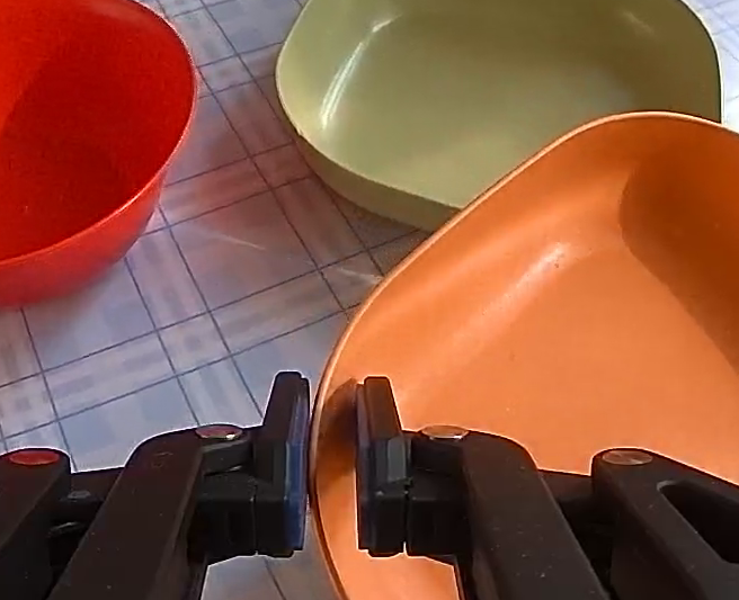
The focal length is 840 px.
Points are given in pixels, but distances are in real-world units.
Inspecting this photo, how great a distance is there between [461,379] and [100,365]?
0.109m

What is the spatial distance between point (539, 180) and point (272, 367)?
0.094m

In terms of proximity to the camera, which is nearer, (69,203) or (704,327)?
(704,327)

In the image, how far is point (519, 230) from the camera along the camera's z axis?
187 millimetres

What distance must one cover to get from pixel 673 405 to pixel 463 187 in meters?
0.118

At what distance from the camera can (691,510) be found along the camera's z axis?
0.287 ft

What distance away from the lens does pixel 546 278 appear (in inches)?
7.58

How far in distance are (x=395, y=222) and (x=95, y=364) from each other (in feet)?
0.338

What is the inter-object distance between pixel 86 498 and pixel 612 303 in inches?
5.40

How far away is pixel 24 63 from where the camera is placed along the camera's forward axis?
258 mm

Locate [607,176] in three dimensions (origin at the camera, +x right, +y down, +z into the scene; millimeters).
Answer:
(58, -29, 198)

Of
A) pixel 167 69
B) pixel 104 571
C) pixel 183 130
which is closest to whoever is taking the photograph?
pixel 104 571

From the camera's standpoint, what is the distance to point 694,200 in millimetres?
199

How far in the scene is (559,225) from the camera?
0.637ft

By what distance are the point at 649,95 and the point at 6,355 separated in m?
0.240

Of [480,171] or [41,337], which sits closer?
[41,337]

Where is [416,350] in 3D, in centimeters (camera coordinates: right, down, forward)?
(1.0, 1.0, 17.4)

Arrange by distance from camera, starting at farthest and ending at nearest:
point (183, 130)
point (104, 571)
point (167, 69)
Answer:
1. point (167, 69)
2. point (183, 130)
3. point (104, 571)

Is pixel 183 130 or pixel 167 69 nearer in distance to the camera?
pixel 183 130

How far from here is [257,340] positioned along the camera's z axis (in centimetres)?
24.0

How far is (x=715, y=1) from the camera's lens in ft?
1.159

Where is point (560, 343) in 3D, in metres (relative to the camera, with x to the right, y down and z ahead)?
(0.043, 0.010, 0.186)

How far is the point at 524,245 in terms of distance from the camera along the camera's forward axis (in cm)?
18.9
